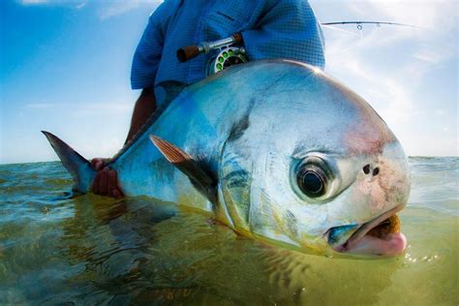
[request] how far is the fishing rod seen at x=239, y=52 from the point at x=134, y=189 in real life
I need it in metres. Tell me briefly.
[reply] Roughly 0.80m in a straight line.
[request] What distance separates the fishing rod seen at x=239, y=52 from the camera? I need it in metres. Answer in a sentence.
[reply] It's about 2.55m away.
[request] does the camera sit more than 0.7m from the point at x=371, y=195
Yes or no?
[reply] Yes.
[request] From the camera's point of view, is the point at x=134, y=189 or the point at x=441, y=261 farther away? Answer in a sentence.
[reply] The point at x=134, y=189 sits farther back.
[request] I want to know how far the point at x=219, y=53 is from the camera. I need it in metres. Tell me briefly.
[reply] 2.43m, roughly.
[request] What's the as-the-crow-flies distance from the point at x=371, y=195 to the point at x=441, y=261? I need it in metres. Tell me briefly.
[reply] Approximately 0.52m.
